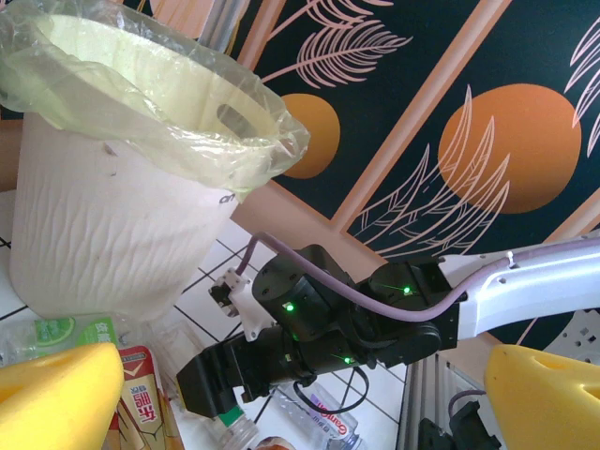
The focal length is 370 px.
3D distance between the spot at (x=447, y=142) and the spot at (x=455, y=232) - 17.7 centimeters.
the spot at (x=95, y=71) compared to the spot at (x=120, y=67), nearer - The spot at (x=95, y=71).
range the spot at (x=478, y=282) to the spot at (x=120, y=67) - 48.7 centimeters.
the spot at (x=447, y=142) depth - 68.9 centimeters.
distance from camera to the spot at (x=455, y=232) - 73.3 centimeters.
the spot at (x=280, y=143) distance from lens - 40.5 centimeters.
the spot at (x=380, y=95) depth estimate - 70.4 centimeters.
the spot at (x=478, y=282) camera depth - 30.1 centimeters.
